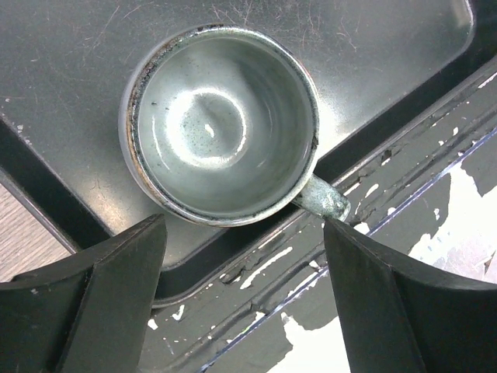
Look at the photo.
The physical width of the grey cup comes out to 0.08 m.
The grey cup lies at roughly 0.20 m from the camera.
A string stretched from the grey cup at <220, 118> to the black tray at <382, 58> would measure 0.13 m.
